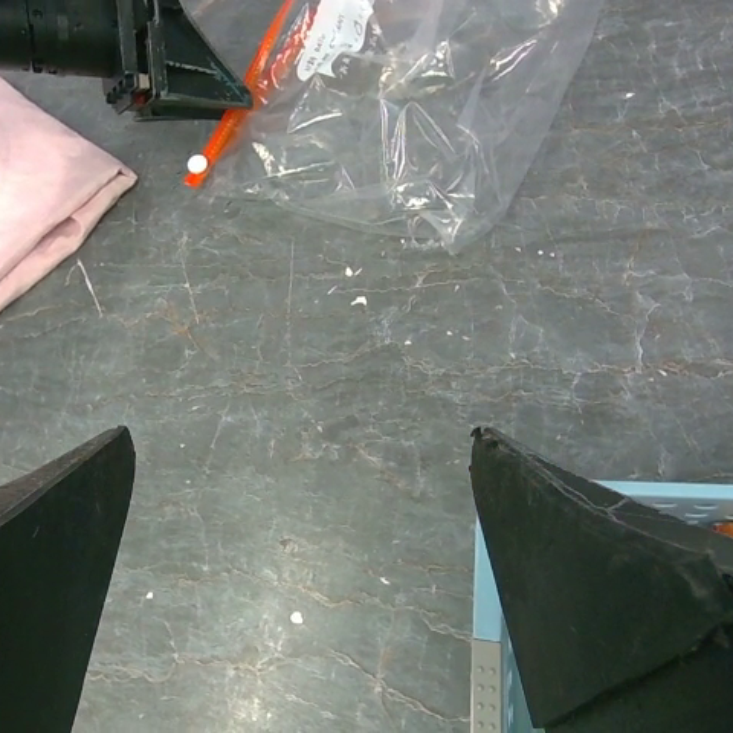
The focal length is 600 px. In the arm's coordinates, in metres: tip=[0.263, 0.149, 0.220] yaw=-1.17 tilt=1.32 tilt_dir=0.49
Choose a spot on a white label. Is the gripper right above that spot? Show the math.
White label: pixel (339, 26)
Spot straight below the gripper: (423, 541)
Gap right in the image ≈ -0.024 m
Gap up in the image ≈ 0.362 m
Image right, in the arm's axes = (cos(yaw), sin(yaw)) = (cos(-1.17), sin(-1.17)) = (0.390, -0.921)
Image up, in the arm's axes = (-sin(yaw), cos(yaw)) = (0.921, 0.390)
Move = gap right * image right + gap up * image up = -0.024 * (0.390, -0.921) + 0.362 * (0.921, 0.390) = (0.324, 0.163) m
Goal = tip + move = (0.263, 0.149) + (0.324, 0.163) = (0.587, 0.312) m
Distance to move = sqrt(0.324^2 + 0.163^2) = 0.363 m
Lined up (within 0.02 m)? 0.363 >= 0.02, so no
